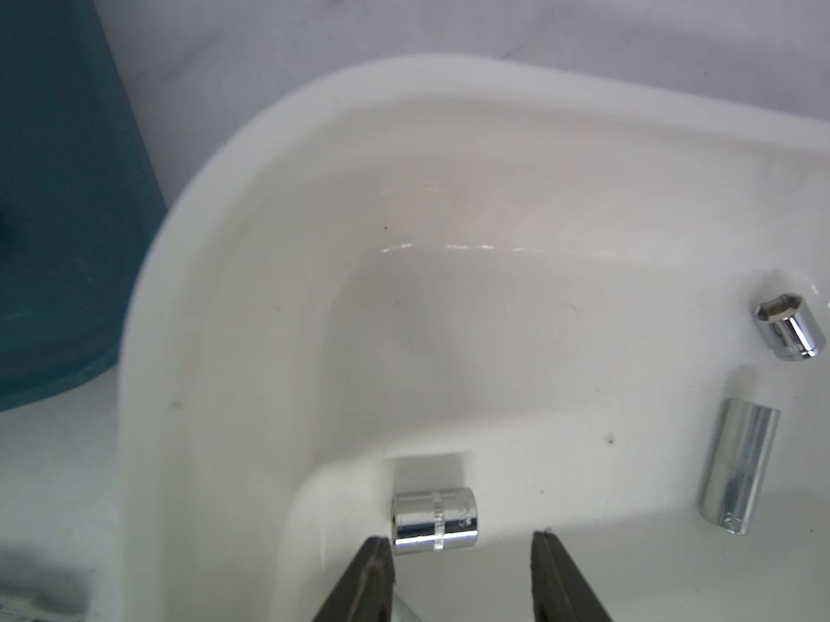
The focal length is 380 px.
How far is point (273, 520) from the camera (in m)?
0.114
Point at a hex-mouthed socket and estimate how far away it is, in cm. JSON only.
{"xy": [790, 327], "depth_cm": 13.8}
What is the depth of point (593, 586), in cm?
14.4
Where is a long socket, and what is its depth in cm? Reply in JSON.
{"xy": [738, 473], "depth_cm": 14.5}
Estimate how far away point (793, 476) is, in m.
0.164
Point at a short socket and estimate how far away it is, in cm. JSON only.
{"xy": [436, 520], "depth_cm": 12.0}
